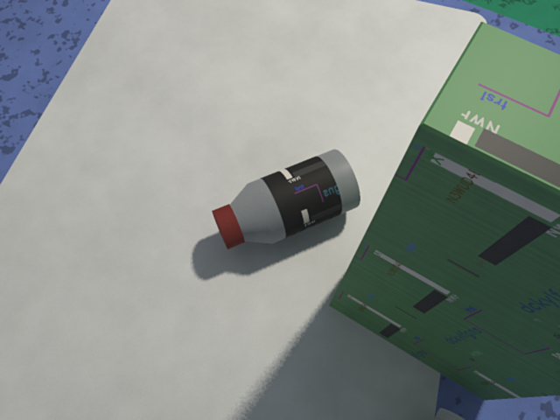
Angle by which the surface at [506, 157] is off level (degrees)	0
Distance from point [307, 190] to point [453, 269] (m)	0.15
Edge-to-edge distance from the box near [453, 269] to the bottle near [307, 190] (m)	0.03
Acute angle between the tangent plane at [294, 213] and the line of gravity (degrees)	44
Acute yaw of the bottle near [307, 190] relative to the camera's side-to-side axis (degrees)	25
